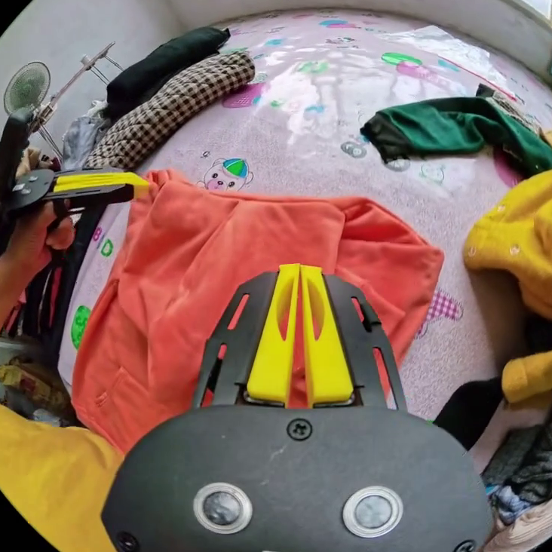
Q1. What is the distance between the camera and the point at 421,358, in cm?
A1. 21.4

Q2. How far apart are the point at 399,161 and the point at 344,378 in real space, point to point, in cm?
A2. 35.4

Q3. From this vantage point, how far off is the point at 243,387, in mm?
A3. 63

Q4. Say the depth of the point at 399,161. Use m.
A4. 0.274

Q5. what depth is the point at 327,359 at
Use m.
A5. 0.069

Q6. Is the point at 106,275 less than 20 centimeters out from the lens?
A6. No

